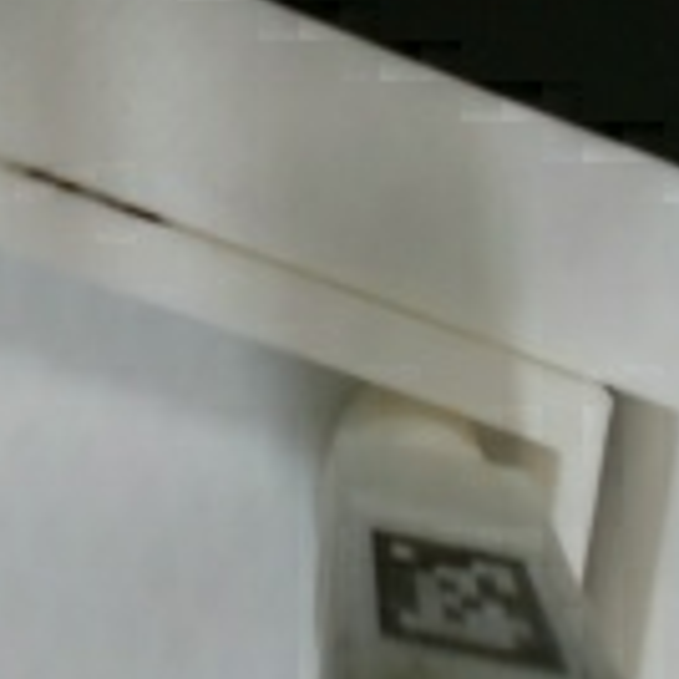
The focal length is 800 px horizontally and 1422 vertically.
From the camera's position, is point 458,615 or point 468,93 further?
point 468,93

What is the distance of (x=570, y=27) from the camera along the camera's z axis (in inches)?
5.64

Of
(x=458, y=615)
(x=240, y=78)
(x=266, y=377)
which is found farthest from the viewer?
(x=266, y=377)

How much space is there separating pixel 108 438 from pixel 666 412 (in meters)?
0.097

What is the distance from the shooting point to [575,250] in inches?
4.68

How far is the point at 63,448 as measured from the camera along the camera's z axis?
0.490 ft

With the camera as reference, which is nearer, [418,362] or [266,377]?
[418,362]

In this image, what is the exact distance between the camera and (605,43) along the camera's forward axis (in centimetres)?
14.4

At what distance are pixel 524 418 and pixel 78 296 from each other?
8.0 centimetres

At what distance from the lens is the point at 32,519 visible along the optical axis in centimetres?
15.1

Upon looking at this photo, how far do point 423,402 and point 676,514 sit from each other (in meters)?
0.041

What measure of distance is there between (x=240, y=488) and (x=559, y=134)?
6.9cm

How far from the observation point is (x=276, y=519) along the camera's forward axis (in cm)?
15.1

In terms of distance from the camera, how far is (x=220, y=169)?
11.8 cm

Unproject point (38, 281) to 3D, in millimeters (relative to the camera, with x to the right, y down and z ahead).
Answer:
(-53, -6, 146)

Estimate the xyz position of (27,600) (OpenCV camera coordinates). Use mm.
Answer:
(-58, 27, 152)

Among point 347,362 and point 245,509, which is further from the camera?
point 245,509

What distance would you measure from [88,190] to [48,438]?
0.041 m

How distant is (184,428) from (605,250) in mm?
77

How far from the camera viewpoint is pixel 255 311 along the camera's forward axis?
12.0 centimetres

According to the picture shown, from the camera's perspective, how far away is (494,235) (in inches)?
4.67

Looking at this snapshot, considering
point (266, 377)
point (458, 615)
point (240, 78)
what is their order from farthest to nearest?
point (266, 377) > point (240, 78) > point (458, 615)

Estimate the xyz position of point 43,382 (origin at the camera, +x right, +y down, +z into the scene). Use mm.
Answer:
(-53, 4, 148)
